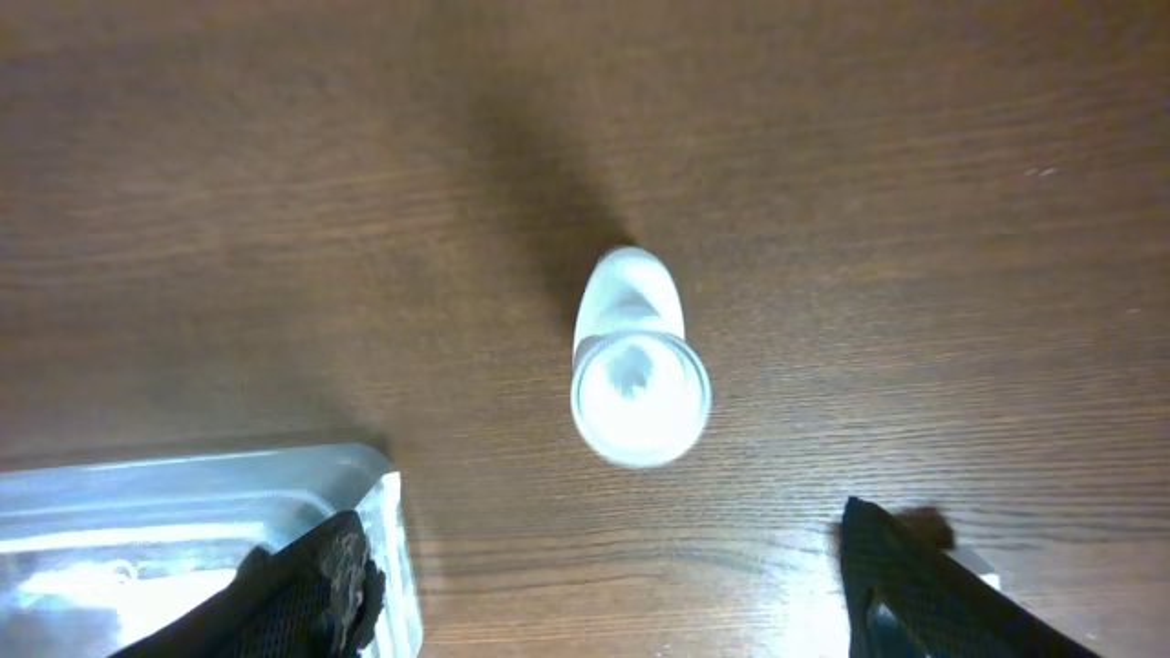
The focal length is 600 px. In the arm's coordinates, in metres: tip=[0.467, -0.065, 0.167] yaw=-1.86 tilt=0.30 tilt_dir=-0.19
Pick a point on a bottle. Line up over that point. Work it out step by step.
Bottle: pixel (640, 392)
Going straight down, the gripper lands at: (594, 354)
Error right in the image ≈ 0.012 m
Error up in the image ≈ 0.015 m (measured in the arm's xy plane; from this camera angle, the point appears below the landing spot)
Image right, in the arm's axes = (cos(yaw), sin(yaw)) = (cos(-1.86), sin(-1.86)) = (-0.285, -0.958)
Image up, in the arm's axes = (-sin(yaw), cos(yaw)) = (0.958, -0.285)
Move = error right × image right + error up × image up = 0.012 × (-0.285, -0.958) + 0.015 × (0.958, -0.285) = (0.011, -0.016) m
Target = tip + move = (0.467, -0.065) + (0.011, -0.016) = (0.478, -0.081) m
Length of the move = √(0.011² + (-0.016)²) = 0.019 m
Lined up before moving (within 0.02 m)? 0.019 < 0.02, so yes
